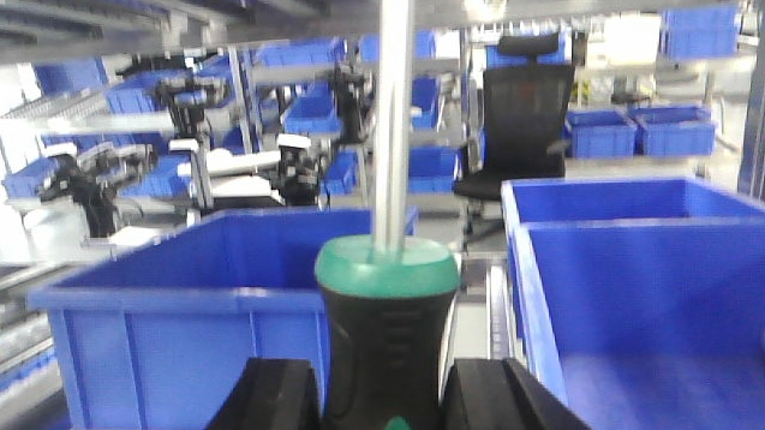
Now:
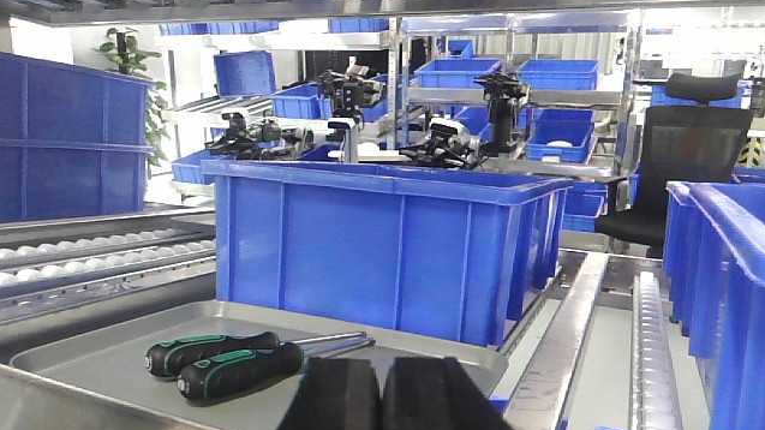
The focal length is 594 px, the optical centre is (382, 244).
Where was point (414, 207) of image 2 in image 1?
[263, 319]
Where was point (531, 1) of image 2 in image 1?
[353, 27]
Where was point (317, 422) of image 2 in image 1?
on the gripper
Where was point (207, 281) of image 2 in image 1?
[60, 396]
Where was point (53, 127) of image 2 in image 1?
out of view
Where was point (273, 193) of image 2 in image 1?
[113, 320]
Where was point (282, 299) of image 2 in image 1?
[144, 420]
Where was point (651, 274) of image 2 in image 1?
[499, 268]
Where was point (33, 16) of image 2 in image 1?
out of view
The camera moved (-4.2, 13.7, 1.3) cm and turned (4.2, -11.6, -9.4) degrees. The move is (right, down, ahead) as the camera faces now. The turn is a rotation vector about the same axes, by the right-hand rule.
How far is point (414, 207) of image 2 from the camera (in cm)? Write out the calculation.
Same point in image 1: (263, 319)
Lens distortion: small
Without the rotation = (263, 319) rotated by (-4.2, 11.6, 9.4) degrees = (370, 351)
Disparity in y = 351 − 207 = 144 px
Pixels from centre = 351 − 244 = 107 px
Depth = (focal length × move down − pixels from centre × move ahead) / disparity = (594 × 13.7 − 107 × 1.3) / 144 = (8137.8 − 139.1) / 144 = 7998.7 / 144 = 55.5 cm
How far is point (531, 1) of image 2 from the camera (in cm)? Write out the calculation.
Same point in image 1: (353, 27)
Lens distortion: small
Without the rotation = (353, 27) rotated by (-4.2, 11.6, 9.4) degrees = (505, 80)
Disparity in y = 80 − 1 = 79 px
Pixels from centre = 80 − 244 = -164 px
Depth = (focal length × move down − pixels from centre × move ahead) / disparity = (594 × 13.7 − (-164) × 1.3) / 79 = (8137.8 − (-213.2)) / 79 = 8351 / 79 = 105.7 cm
